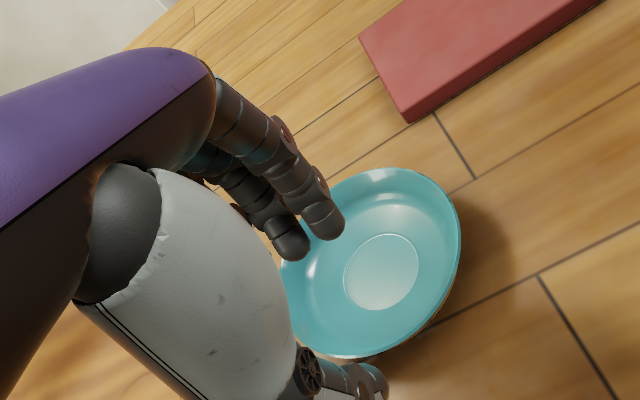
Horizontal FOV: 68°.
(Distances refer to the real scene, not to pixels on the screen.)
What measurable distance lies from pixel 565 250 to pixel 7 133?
369 mm

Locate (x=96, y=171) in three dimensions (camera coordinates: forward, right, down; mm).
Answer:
(119, -56, -7)

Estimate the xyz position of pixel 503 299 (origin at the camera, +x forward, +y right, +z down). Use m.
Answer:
(0.371, 0.143, 0.078)

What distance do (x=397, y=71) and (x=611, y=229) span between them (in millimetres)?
287

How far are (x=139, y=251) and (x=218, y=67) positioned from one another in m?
0.819

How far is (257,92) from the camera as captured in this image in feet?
2.475

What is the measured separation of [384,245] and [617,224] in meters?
0.190

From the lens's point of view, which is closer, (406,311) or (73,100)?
(73,100)

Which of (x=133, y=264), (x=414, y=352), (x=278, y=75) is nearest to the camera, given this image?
(x=133, y=264)

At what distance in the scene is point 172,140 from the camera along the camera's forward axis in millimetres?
158

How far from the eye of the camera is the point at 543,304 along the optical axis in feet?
1.157

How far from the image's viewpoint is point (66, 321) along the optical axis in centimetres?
57.5

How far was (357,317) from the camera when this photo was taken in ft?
1.396

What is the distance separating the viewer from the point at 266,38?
0.833m

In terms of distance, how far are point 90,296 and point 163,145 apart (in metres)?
0.052

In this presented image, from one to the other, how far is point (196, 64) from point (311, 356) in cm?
12.3

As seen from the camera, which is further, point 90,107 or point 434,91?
point 434,91

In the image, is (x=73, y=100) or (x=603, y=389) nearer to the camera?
(x=73, y=100)

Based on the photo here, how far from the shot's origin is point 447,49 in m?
0.516

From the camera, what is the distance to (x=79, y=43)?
3.228 m

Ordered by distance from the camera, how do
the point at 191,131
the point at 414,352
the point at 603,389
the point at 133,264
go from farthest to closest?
the point at 414,352
the point at 603,389
the point at 191,131
the point at 133,264

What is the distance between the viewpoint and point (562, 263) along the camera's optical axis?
36.0cm

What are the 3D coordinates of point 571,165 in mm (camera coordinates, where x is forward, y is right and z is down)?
(396, 209, -29)
